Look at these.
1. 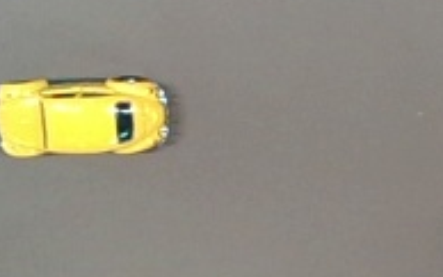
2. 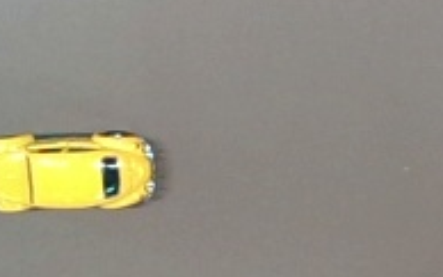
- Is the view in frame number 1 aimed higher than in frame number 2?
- No
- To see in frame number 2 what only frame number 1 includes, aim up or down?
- Down
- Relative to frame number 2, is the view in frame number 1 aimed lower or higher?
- Lower
